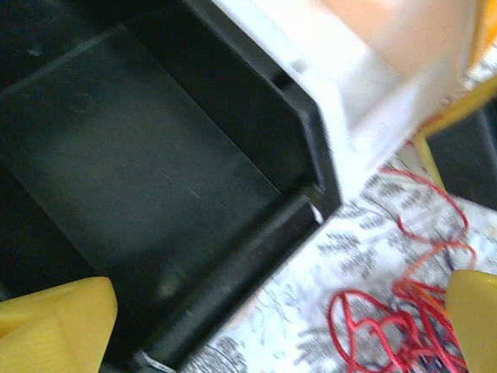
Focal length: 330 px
Aligning the fingers with the white bin at (371, 75), as seen in the wrist camera, takes a vertical move of 1.2 inches up.
Measured from the fingertips, the black bin at (151, 160) is 4.7 inches away.
The gripper's remaining advance to be level with the white bin at (371, 75) is 6.4 inches.
The horizontal offset in the image from the tool tip to the white bin at (371, 75) is 2.6 inches right.
